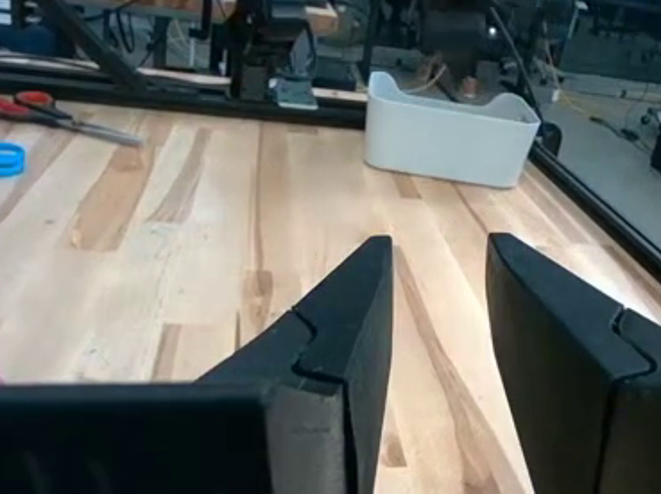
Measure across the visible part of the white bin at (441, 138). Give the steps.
Real size ≈ 18.1 cm
Edge pixels: (368, 118), (531, 145)
Size in pixels = √((531 − 368)² + (145 − 118)²) = 165 px
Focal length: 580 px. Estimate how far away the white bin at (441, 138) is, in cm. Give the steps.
Depth = focal length × real size ÷ size in pixels = 580 × 18.1 ÷ 165 = 63.6 cm
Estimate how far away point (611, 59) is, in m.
4.713
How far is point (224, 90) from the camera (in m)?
0.782
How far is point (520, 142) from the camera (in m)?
0.641
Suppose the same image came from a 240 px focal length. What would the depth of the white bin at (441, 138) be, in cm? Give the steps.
Depth = focal length × real size ÷ size in pixels = 240 × 18.1 ÷ 165 = 26.3 cm
